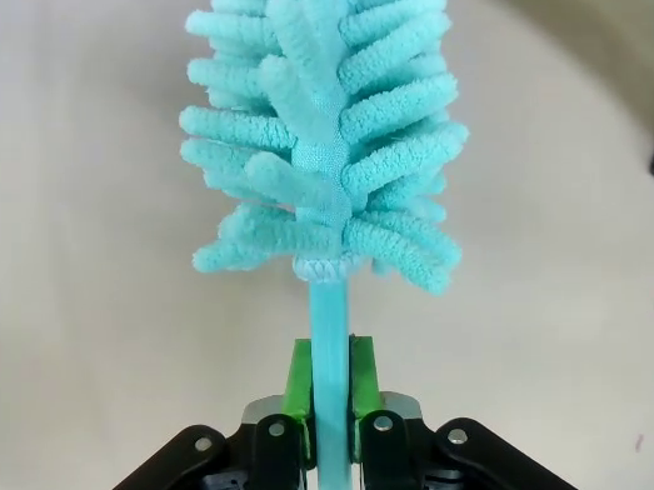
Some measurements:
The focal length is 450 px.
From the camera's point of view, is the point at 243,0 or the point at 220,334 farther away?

point at 220,334

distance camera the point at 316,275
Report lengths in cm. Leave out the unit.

11.1

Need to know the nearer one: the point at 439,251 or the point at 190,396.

point at 439,251

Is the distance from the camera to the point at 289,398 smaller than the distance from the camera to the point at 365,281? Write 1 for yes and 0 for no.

1

